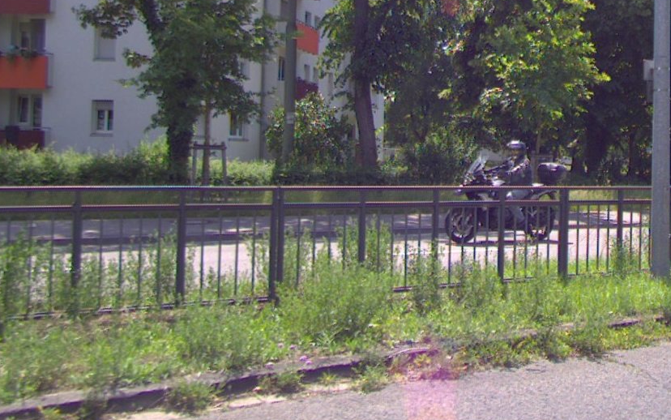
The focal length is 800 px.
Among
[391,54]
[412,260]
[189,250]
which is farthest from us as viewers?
[391,54]

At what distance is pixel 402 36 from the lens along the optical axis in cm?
2261

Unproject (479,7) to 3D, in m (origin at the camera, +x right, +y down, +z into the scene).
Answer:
(4.61, -6.18, 24.74)

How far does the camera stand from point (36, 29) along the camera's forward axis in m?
31.9

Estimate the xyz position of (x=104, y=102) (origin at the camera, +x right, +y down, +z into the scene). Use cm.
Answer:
(-832, -387, 3070)

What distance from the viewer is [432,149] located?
903 inches

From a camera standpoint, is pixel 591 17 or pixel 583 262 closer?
pixel 583 262

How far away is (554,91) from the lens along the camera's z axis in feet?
63.3

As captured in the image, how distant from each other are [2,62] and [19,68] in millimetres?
802

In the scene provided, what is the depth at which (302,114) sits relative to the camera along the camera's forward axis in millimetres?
23454

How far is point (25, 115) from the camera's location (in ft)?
106

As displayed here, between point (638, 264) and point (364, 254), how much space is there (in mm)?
2733

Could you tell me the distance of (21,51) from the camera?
30.7 metres

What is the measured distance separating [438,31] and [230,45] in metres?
8.54

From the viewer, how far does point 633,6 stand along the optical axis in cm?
2301

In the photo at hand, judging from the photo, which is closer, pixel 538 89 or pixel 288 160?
pixel 538 89

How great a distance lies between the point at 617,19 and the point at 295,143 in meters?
10.6

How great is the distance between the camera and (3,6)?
31.9m

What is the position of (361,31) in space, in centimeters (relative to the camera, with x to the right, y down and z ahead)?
(74, -480, 2216)

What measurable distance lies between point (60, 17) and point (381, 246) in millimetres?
26224

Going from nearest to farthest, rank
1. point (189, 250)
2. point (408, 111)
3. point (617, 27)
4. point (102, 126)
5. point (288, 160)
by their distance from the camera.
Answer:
point (189, 250) → point (288, 160) → point (617, 27) → point (102, 126) → point (408, 111)

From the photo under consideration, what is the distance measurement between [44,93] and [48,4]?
3148 mm

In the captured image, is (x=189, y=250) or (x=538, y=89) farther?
(x=538, y=89)
